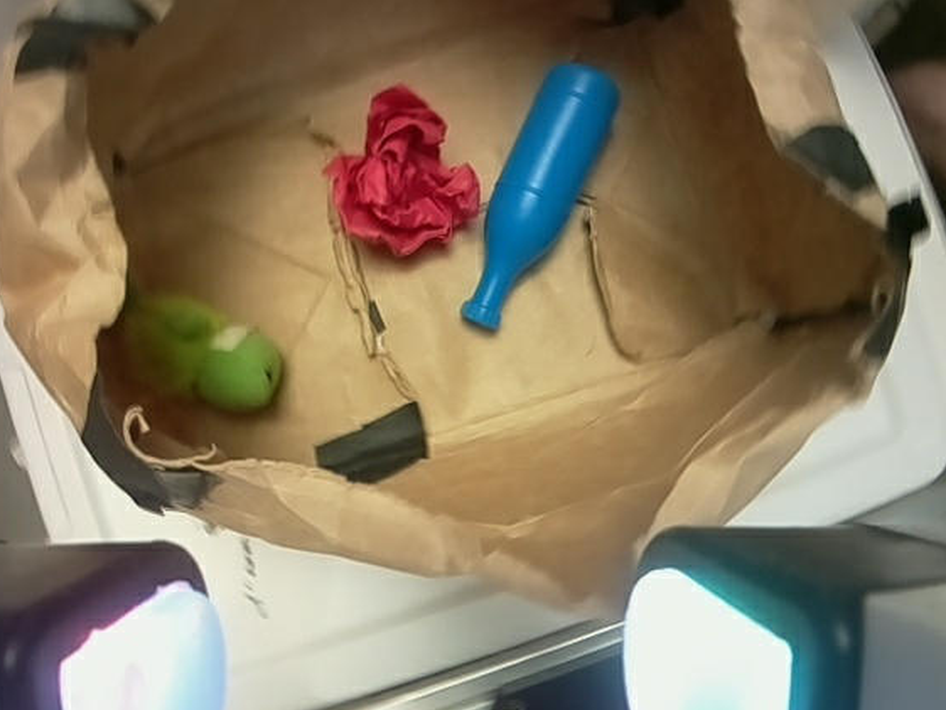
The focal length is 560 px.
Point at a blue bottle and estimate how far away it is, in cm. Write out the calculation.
Pixel: (567, 123)
Endpoints: (477, 324), (593, 69)
Span in pixels = √((593 − 477)² + (324 − 69)²) = 280 px
Actual span ≈ 10.9 cm
Distance from the camera = focal length × actual span ÷ span in pixels = 560 × 10.9 ÷ 280 = 21.8 cm
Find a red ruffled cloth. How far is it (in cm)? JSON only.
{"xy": [398, 199], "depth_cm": 21.5}
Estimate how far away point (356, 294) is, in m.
0.237
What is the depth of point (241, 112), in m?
0.242
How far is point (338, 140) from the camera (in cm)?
24.3
